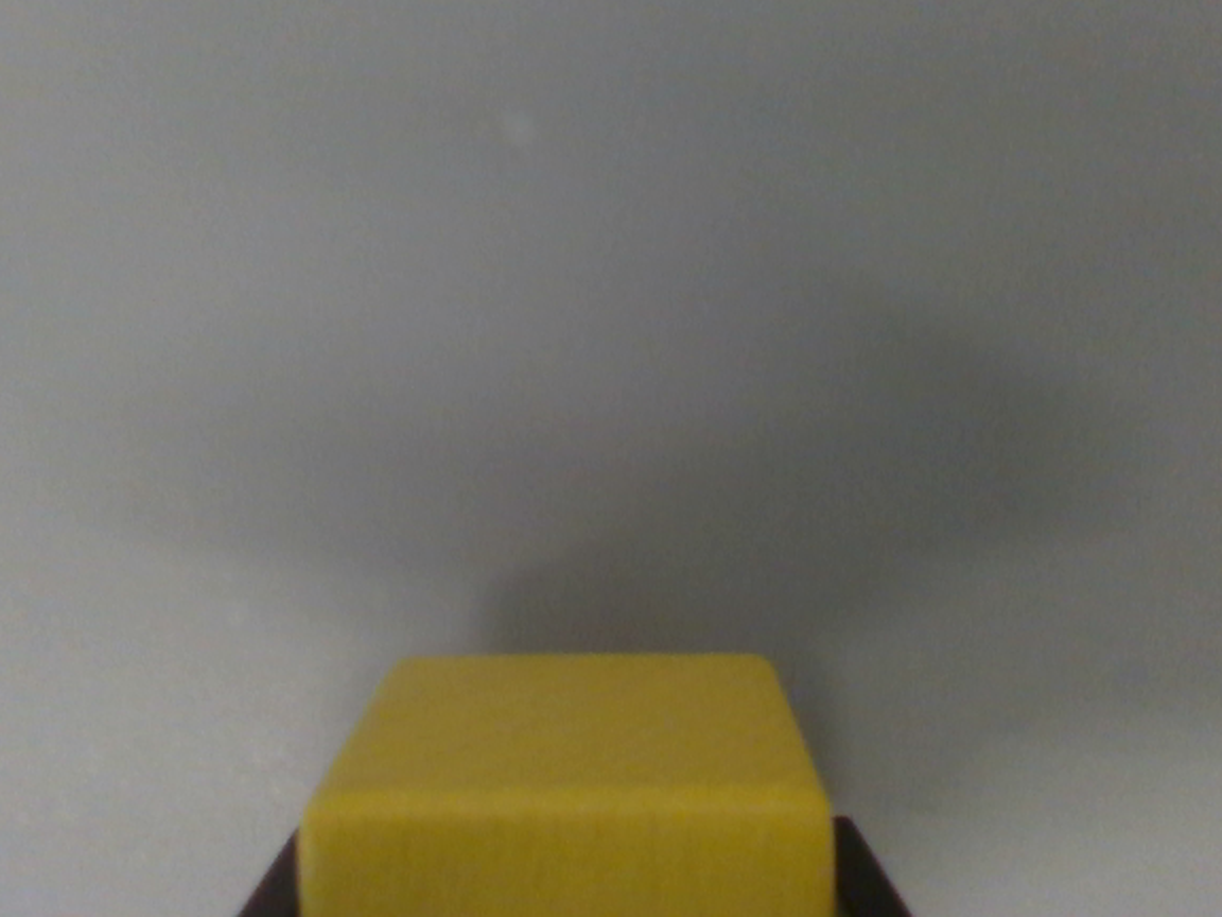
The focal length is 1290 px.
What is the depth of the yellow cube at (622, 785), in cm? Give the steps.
Physical span ≈ 4.1 cm
Opposite edges: (323, 785), (819, 785)
Apparent span = 819 − 323 = 496 px
Distance from the camera = focal length × physical span ÷ apparent span = 1290 × 4.1 ÷ 496 = 10.7 cm
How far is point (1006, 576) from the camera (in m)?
0.164
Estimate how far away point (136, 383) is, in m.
0.168
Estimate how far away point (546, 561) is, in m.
0.167
